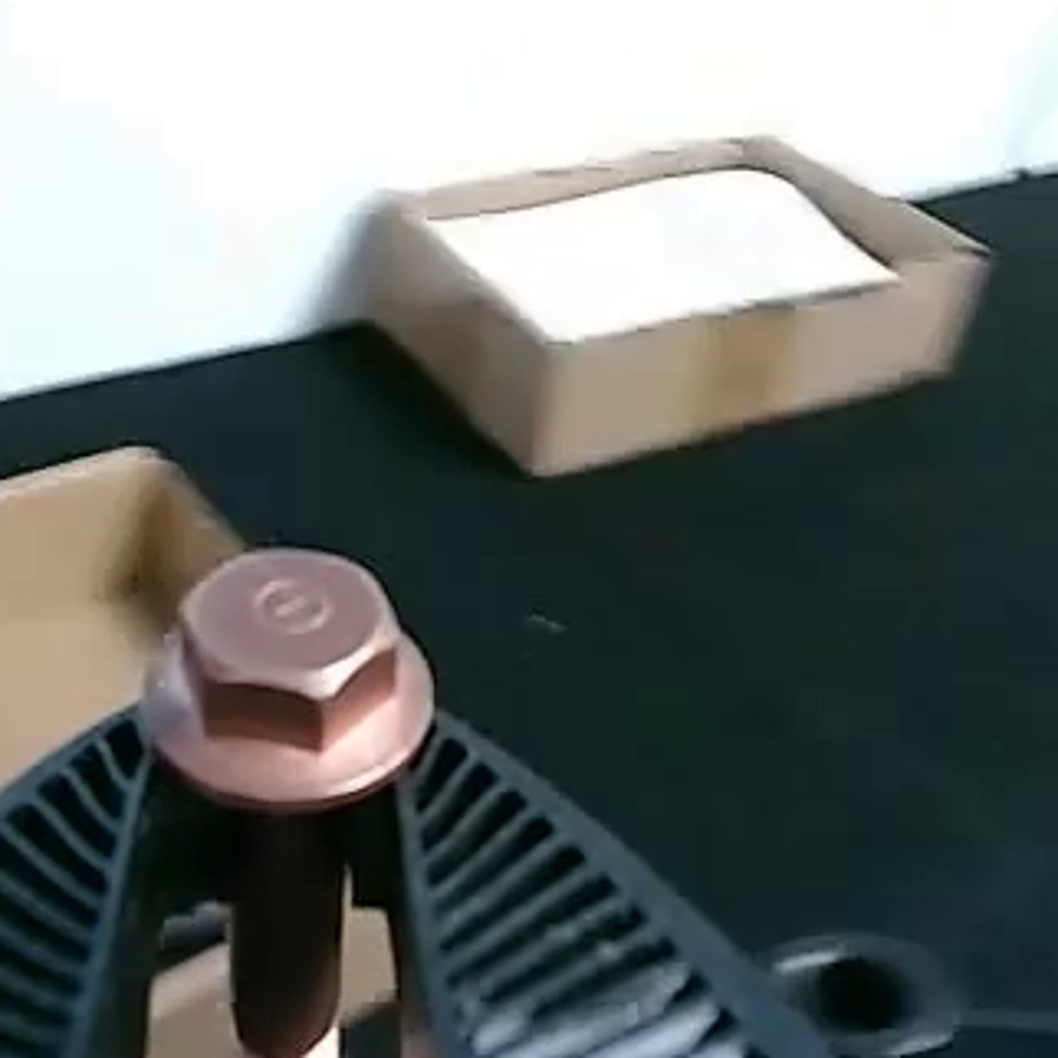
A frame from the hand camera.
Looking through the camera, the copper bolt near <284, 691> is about 10.4 centimetres away.
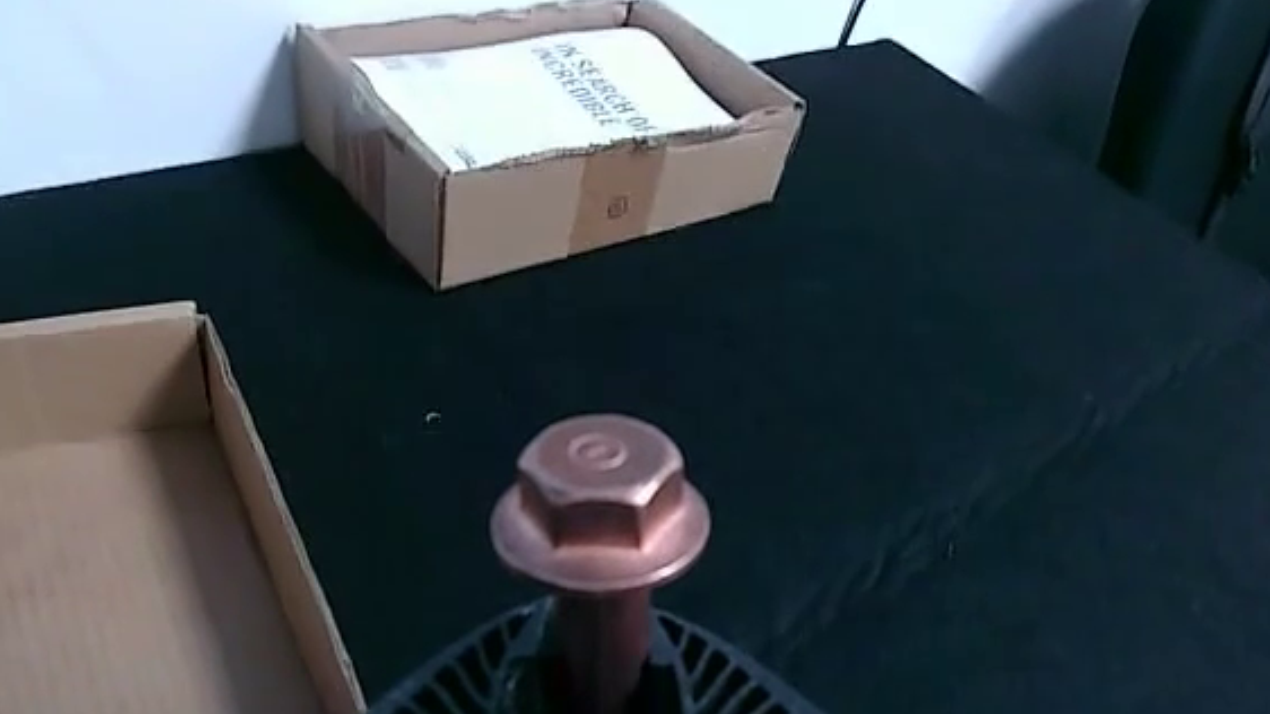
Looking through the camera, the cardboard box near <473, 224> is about 37.1 centimetres away.
